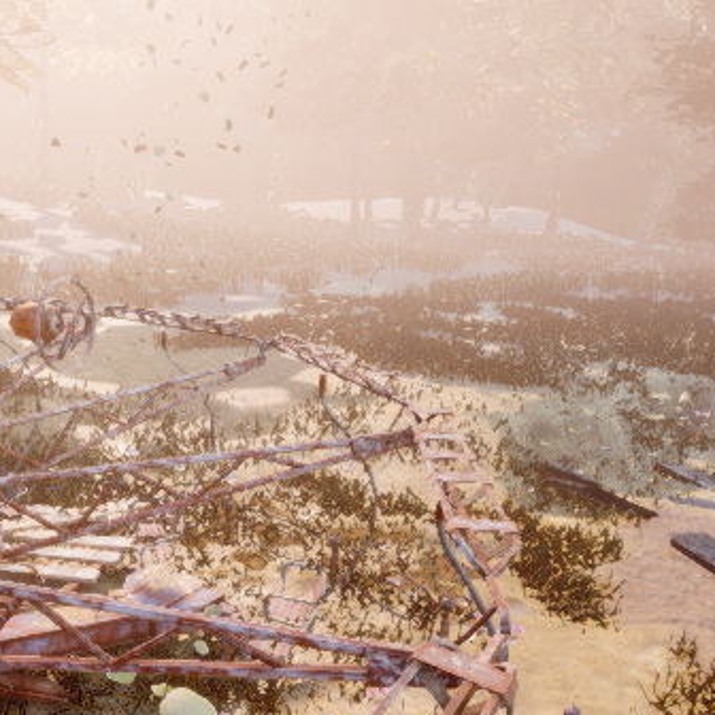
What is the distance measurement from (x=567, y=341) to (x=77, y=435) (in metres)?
17.4

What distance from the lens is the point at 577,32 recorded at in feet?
201

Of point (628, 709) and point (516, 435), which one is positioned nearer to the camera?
point (628, 709)

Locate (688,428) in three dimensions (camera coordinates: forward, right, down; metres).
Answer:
(20.27, 8.90, 2.14)

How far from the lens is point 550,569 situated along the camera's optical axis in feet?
34.3

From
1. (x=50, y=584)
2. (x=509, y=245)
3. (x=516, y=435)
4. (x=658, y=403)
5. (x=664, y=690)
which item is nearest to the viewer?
(x=664, y=690)

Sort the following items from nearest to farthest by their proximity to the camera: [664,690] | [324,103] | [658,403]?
1. [664,690]
2. [658,403]
3. [324,103]

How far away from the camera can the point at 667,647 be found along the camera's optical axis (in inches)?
349

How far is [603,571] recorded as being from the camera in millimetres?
11585

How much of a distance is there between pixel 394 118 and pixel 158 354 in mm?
41156

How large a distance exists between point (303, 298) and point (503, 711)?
25.9 meters

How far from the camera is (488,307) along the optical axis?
116 feet

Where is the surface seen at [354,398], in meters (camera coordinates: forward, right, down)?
(17.93, -0.18, 1.17)

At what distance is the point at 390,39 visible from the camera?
56.0 m

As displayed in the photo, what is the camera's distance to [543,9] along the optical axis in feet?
197

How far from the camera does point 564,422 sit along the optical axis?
17.4 m

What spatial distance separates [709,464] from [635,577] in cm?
701

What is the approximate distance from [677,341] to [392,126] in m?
43.2

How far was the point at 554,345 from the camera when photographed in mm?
24899

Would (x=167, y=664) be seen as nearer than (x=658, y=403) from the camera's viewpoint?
Yes

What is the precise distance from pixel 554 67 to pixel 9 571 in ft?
211

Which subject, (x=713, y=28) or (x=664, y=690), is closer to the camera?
(x=664, y=690)

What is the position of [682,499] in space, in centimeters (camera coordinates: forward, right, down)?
(1491, 652, 302)
